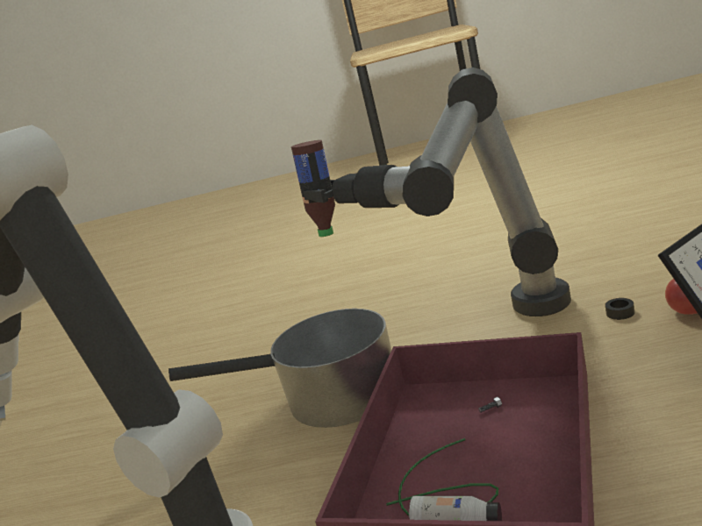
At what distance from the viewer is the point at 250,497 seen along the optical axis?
969mm

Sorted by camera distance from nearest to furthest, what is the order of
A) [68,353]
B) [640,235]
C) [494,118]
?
[494,118]
[640,235]
[68,353]

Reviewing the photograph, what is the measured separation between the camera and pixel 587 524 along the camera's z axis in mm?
676

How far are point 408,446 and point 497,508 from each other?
0.22m

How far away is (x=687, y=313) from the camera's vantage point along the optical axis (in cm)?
112.0

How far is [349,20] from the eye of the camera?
101.71 inches

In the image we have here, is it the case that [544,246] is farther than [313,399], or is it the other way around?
[544,246]

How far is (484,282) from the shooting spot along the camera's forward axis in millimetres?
1456

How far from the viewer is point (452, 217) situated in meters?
1.92

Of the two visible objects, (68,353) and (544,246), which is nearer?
(544,246)

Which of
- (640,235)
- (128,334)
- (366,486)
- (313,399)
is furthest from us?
(640,235)

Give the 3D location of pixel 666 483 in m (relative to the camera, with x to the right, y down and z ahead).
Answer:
(0.375, 0.262, 0.801)

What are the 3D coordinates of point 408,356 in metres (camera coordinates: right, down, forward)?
(0.096, 0.155, 1.120)

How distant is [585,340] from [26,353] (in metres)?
1.38

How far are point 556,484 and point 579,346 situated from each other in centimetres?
22.5

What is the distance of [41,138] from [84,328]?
0.21 m

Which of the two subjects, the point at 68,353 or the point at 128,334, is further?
the point at 68,353

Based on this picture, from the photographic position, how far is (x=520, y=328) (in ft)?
4.04

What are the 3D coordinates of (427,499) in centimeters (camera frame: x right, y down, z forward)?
(9.2, 28.4, 80.9)

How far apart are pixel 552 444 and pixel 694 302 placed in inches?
10.73

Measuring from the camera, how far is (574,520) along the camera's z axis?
779 mm

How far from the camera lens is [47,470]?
1178mm

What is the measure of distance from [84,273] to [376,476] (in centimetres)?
47.9
